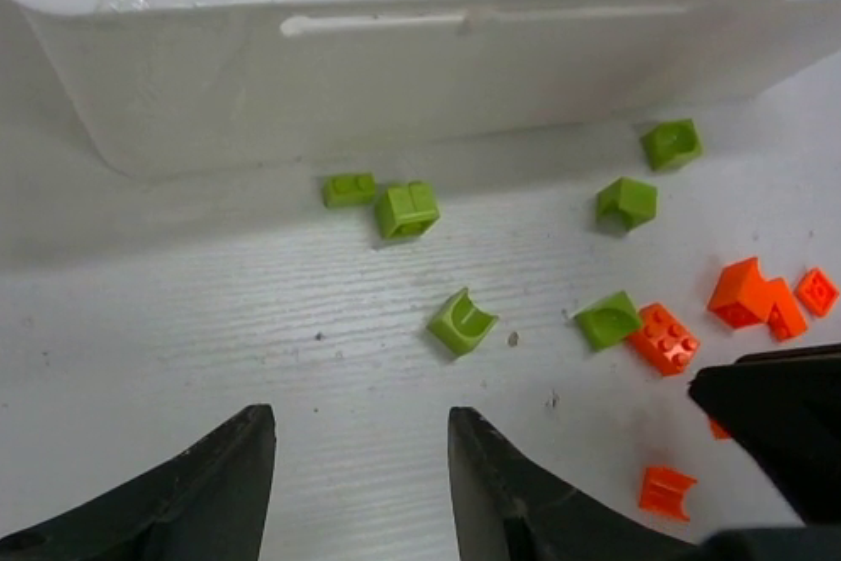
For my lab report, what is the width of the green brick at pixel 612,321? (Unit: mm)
20 mm
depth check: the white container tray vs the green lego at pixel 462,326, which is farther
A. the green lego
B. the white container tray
A
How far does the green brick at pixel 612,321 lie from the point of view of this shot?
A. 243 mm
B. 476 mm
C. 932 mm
A
